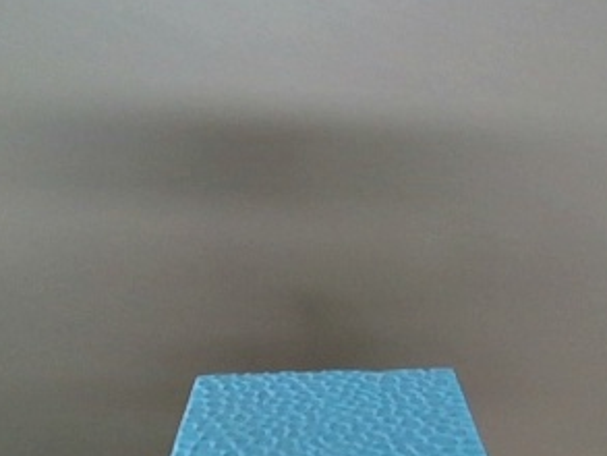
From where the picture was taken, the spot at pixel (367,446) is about 155 mm away.
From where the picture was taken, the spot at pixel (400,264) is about 325 mm away.
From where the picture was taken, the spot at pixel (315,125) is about 309 mm away.
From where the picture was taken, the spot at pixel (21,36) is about 296 mm away.
